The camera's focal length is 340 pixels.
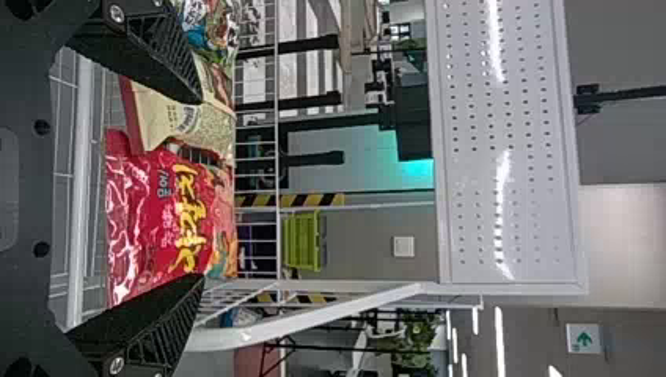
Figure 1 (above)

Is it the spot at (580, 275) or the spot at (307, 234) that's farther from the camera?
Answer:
The spot at (307, 234)
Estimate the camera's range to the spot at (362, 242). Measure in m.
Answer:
2.14 m
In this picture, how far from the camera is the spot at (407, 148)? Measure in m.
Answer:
1.55 m
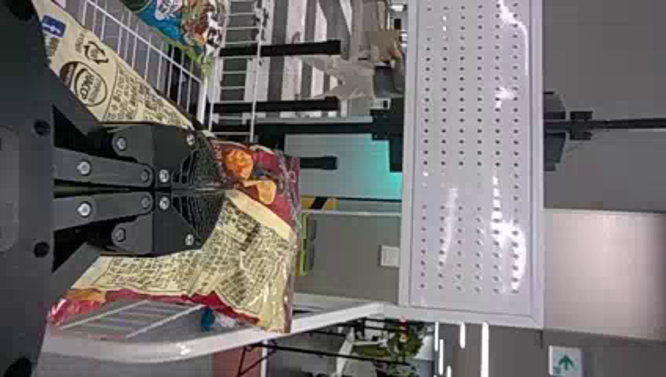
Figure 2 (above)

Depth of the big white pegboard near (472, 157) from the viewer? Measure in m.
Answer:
0.51 m
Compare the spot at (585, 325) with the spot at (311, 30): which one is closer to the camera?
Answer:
The spot at (585, 325)
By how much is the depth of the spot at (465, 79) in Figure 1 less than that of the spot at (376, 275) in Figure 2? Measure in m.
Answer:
1.56 m
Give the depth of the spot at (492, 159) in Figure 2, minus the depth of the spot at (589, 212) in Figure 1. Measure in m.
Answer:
-1.42 m
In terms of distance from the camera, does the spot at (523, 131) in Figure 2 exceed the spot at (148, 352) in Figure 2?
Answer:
Yes
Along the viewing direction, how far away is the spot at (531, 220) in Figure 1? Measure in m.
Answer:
0.48 m
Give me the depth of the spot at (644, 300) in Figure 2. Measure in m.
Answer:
1.82 m
